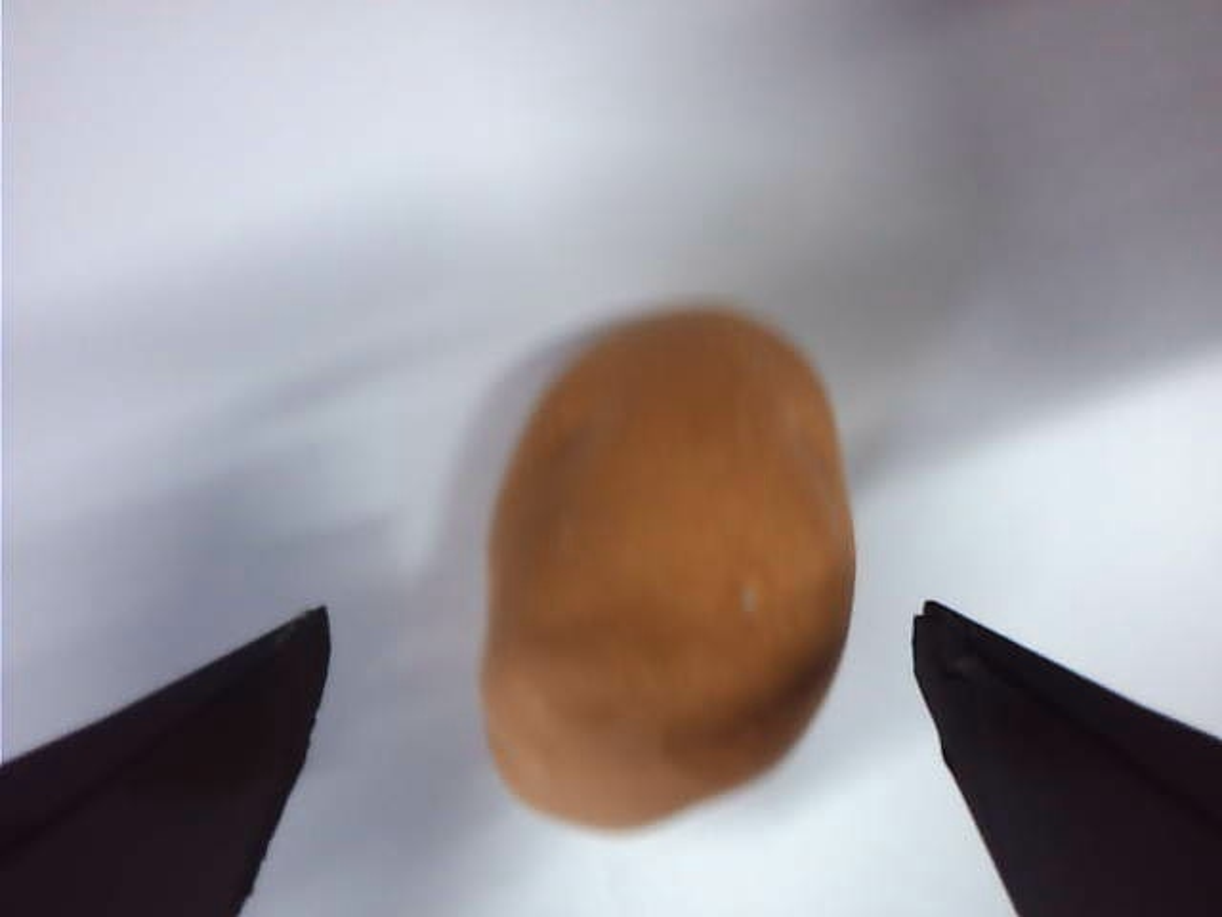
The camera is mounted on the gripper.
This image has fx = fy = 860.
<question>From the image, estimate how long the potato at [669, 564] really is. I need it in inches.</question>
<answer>4.0in</answer>
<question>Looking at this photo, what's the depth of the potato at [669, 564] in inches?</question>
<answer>5.5in</answer>
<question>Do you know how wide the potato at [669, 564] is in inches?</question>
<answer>2.7in</answer>
